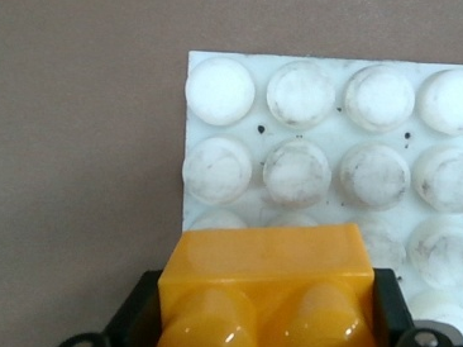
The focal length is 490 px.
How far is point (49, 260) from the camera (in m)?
0.21
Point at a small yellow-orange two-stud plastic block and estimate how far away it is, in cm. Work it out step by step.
Pixel: (273, 299)
Opposite edges: (162, 319), (371, 312)
Size in the image = √((371 − 162)² + (319 − 312)²) = 209 px
Real size ≈ 6.0 cm
Distance from the camera = focal length × real size ÷ size in the image = 490 × 6.0 ÷ 209 = 14.1 cm
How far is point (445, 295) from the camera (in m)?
0.20
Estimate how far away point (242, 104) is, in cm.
19.4
